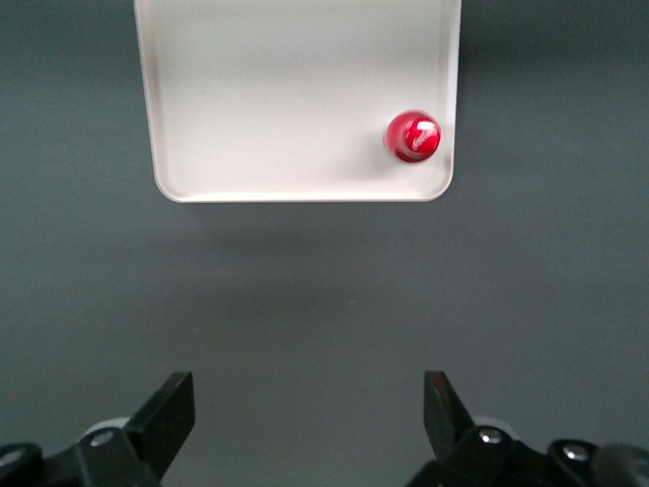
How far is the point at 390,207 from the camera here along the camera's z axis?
50.5cm

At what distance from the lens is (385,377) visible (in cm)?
56.7

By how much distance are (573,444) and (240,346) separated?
0.53 m

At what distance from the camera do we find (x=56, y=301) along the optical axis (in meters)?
0.57

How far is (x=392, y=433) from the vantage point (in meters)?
0.59

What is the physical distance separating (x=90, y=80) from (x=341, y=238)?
14.88 inches

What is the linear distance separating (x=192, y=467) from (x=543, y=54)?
77.4 centimetres

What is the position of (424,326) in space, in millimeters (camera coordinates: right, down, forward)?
(132, 114, 542)

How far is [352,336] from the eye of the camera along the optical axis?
0.55m

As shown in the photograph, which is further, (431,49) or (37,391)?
(37,391)

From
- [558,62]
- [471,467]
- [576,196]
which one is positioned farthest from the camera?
[576,196]

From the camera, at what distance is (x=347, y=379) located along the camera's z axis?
1.876ft

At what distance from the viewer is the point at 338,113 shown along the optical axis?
479 mm

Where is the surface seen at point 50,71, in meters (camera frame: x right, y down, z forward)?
(-0.355, -0.219, 0.492)

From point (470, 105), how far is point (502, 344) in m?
0.32

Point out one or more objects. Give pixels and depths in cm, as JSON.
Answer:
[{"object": "coke bottle", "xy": [414, 136], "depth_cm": 31.1}, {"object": "tray", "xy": [173, 188], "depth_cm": 51.6}]

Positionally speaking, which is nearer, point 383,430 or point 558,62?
point 558,62

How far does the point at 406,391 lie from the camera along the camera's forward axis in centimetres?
56.9
